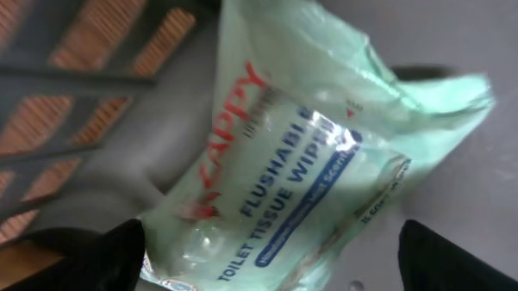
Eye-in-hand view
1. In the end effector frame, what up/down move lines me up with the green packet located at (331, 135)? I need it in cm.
Up 3.9 centimeters.
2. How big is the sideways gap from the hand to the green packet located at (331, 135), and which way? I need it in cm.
Right 1.8 centimeters.
